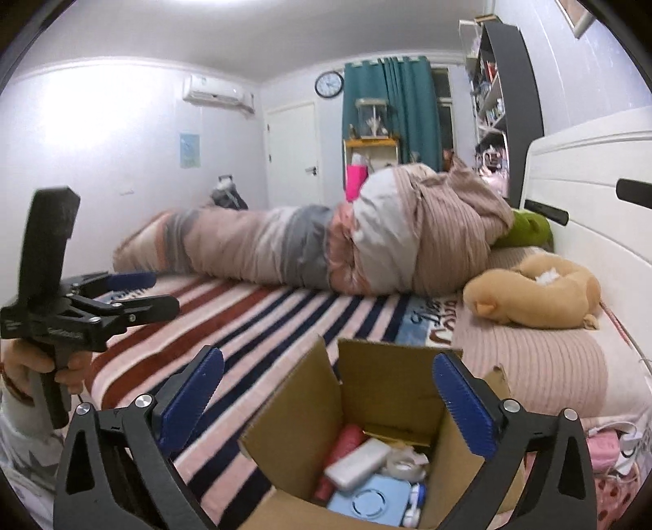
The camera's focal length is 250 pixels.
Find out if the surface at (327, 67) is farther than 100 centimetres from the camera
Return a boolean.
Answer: True
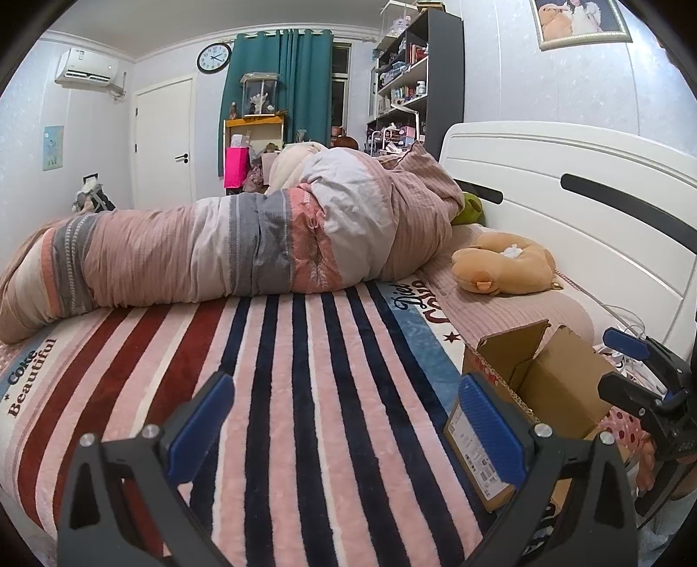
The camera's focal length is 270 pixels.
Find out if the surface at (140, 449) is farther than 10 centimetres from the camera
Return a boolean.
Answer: False
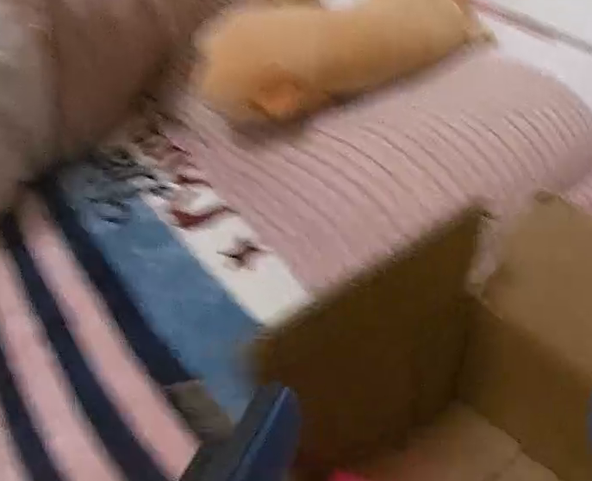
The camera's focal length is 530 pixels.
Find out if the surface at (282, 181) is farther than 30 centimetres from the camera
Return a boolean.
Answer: True
